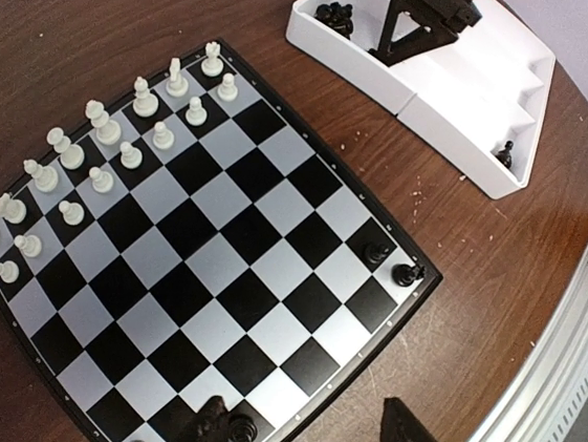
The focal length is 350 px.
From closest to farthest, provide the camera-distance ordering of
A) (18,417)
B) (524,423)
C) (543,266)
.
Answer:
(18,417) → (524,423) → (543,266)

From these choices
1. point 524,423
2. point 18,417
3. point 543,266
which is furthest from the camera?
point 543,266

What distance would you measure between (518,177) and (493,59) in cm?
18.0

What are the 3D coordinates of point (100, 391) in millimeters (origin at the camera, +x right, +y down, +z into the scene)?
(-131, 113, 194)

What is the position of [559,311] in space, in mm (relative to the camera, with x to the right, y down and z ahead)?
(289, 96, 301)

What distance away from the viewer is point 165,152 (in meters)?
0.245

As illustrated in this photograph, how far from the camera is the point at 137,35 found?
286mm

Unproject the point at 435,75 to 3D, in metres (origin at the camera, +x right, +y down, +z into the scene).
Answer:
(0.150, -0.157, 0.336)

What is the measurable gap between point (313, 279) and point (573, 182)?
37.8 cm

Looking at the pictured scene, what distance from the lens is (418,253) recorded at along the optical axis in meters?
0.265

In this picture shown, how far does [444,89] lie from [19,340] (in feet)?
1.452

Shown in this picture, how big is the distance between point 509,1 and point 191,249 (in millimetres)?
635

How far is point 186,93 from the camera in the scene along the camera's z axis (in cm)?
26.0

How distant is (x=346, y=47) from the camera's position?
279mm

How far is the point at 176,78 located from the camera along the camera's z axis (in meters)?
0.239

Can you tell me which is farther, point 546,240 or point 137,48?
point 546,240

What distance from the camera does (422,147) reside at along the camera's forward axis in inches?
12.26

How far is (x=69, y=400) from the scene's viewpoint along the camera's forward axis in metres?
0.188

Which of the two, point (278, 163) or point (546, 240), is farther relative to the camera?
point (546, 240)

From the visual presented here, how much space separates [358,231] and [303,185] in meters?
0.053

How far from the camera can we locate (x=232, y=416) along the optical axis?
208 mm

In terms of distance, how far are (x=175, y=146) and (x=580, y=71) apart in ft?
2.062

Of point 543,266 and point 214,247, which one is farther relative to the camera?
point 543,266
